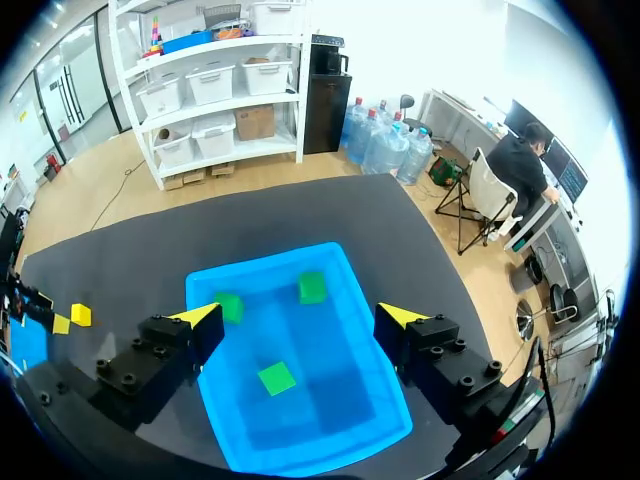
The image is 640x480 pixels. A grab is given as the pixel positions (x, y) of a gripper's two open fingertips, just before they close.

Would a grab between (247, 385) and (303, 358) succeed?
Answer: Yes

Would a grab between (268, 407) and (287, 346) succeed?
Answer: Yes

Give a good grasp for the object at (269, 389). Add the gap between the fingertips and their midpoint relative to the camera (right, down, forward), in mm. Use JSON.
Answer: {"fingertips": [[257, 387], [298, 367]], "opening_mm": 53, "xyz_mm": [-33, 163, 196]}

